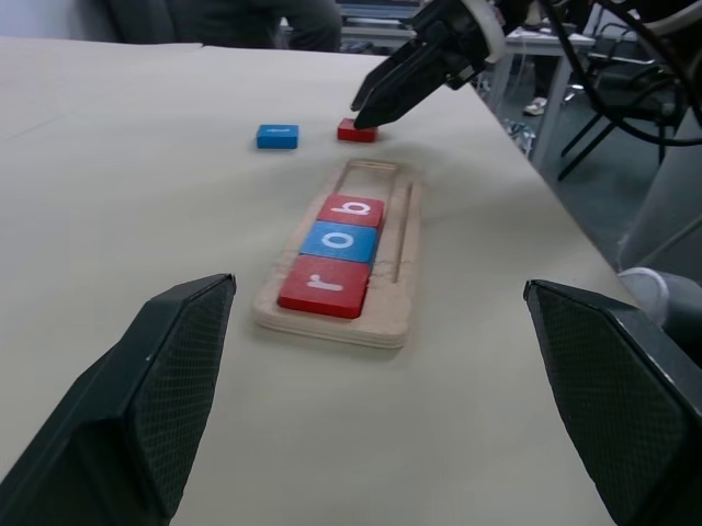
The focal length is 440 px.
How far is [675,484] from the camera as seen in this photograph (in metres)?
0.058

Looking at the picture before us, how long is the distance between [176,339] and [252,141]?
256 mm

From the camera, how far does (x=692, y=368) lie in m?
0.061

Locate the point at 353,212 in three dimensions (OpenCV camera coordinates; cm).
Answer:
(0.2, -2.6, 19.9)

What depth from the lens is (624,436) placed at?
0.066 meters

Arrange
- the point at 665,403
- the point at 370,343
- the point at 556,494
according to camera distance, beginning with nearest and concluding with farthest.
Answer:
the point at 665,403
the point at 556,494
the point at 370,343

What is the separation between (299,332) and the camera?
144 mm

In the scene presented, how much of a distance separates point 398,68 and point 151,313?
0.257 metres

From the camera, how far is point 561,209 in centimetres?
24.6

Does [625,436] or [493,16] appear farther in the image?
[493,16]

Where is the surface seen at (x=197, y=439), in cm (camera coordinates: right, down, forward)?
(-2.8, 3.1, 7.8)

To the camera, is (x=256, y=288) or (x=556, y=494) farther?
(x=256, y=288)

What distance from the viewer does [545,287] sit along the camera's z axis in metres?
0.092

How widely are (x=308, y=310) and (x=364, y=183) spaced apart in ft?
0.390

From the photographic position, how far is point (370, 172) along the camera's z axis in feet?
0.841

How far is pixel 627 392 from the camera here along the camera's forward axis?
0.065 metres

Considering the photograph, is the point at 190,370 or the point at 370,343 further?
the point at 370,343

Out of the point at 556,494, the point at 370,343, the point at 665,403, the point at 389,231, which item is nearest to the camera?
the point at 665,403

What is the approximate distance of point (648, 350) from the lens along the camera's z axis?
0.064 m

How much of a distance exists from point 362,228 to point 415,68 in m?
0.142

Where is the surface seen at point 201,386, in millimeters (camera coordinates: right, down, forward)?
(-27, 22, 78)

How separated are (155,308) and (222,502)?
41 millimetres
